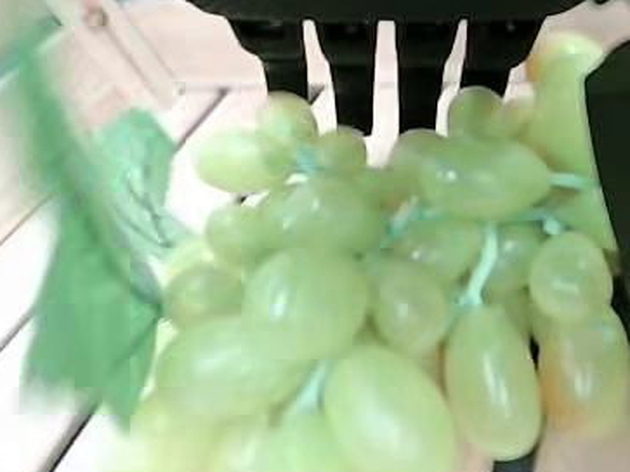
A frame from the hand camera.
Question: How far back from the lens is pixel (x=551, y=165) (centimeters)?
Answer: Approx. 12.4 centimeters

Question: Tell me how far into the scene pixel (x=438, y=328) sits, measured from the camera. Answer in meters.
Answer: Approx. 0.107 meters

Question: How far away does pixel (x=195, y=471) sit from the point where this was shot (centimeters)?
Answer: Approx. 11.0 centimeters

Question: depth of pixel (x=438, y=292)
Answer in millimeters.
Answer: Approx. 109 millimeters

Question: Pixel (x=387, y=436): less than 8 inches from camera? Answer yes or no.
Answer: Yes

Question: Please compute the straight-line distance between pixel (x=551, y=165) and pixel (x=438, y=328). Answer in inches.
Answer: Approx. 2.1 inches

